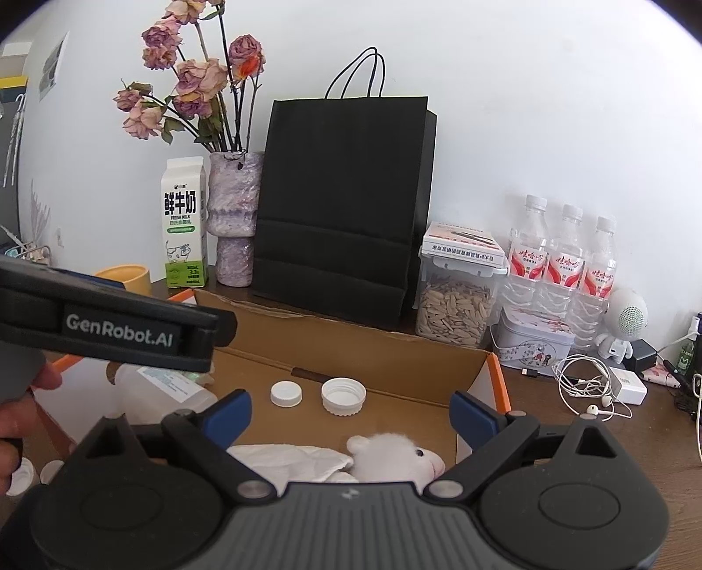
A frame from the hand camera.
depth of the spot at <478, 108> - 41.1 cm
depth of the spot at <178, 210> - 48.2 cm
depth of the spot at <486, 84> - 38.9 cm
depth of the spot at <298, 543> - 4.2 cm
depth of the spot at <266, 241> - 50.6 cm
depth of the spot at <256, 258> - 52.4 cm
